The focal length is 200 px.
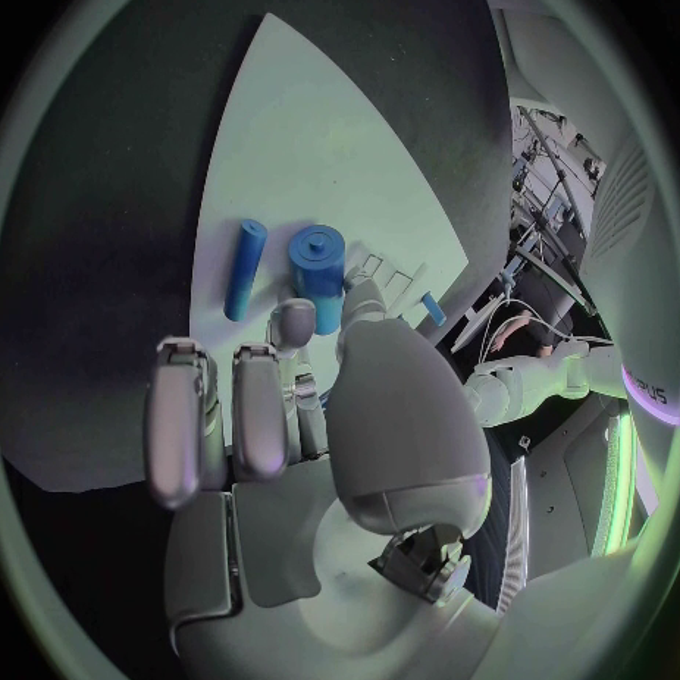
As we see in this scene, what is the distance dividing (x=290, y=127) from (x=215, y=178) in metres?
0.039

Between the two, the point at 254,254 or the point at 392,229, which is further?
the point at 392,229

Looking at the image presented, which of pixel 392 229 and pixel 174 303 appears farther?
pixel 392 229

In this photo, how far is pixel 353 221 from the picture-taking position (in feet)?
0.423

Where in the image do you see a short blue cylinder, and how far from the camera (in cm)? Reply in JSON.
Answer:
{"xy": [320, 270], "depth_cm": 10.9}

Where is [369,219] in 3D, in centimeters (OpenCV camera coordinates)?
(2.2, -7.2, 13.5)

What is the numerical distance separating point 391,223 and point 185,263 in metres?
0.150

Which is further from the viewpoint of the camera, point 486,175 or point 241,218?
point 486,175

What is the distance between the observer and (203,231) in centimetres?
7.8

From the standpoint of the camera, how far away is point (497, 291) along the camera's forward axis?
131.9 centimetres

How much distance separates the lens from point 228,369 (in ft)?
0.530

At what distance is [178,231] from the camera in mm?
73

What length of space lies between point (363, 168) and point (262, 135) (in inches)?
2.51

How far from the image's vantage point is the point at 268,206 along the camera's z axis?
9.1cm

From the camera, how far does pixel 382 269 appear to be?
0.163 meters

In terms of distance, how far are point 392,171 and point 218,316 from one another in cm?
14.6

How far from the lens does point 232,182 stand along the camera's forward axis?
0.072 meters

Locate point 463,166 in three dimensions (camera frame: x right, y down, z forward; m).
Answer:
(0.125, -0.139, 0.146)
